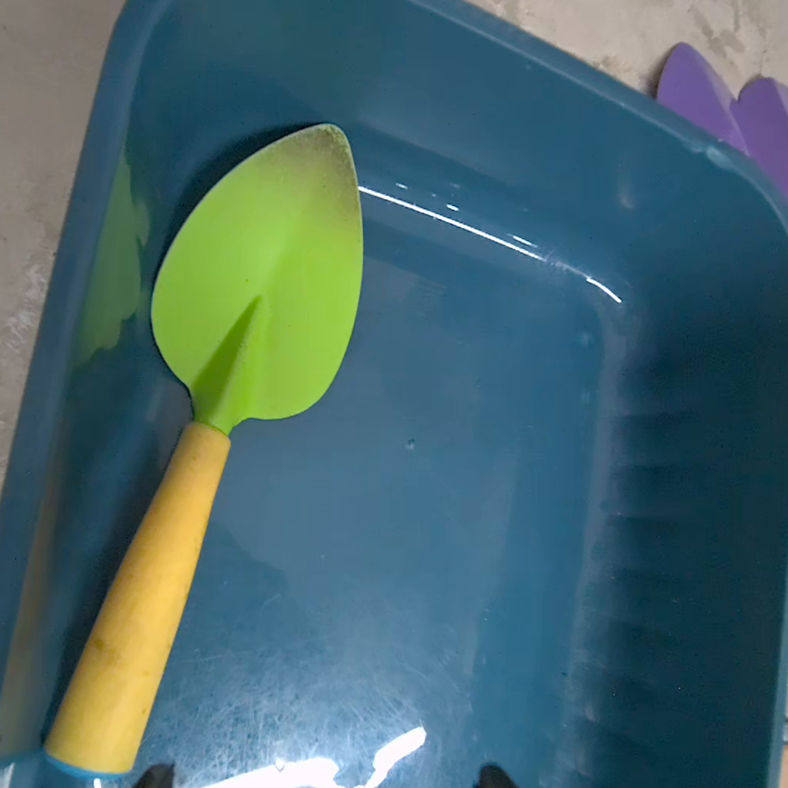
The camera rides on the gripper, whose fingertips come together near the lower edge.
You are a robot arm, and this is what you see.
Question: to point at the shovel at (x=260, y=274) how must the gripper move in left right and up down
Use centimeters. Use a full sentence.
Answer: To center the shovel at (x=260, y=274) on the tool axis, the gripper moves 2.5 cm to the left and 5.8 cm up.

Question: How far past the fingertips, in the pointing direction, is the shovel at (x=260, y=274) (centimeters)? Use a full sentence.
Answer: To be level with the shovel at (x=260, y=274), the gripper must still advance 12.6 cm.

